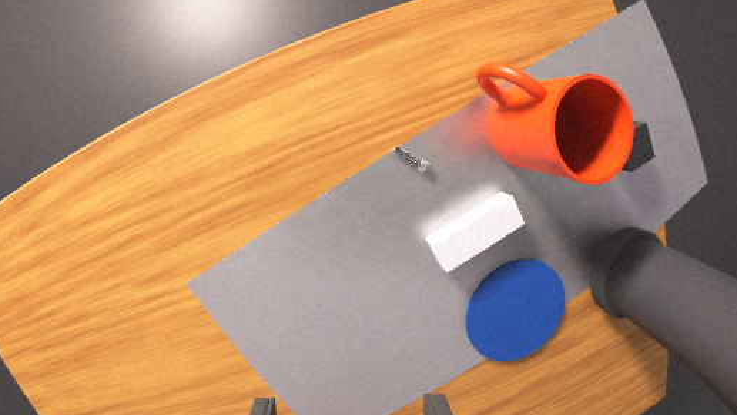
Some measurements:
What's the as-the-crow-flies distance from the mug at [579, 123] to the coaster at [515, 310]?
About 16.8 centimeters apart.

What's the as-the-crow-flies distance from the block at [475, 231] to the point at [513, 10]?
About 18.2 centimeters apart.

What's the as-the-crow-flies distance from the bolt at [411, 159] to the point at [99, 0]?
About 120.9 centimeters apart.

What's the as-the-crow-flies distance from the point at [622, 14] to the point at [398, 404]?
About 41.9 centimeters apart.

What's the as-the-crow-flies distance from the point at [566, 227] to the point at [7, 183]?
About 153.2 centimeters apart.

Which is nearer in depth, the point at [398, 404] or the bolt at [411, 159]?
The closer one is the bolt at [411, 159].

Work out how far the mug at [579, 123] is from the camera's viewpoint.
It's about 28.8 centimeters away.

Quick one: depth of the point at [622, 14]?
The point at [622, 14] sits about 31.1 centimeters away.

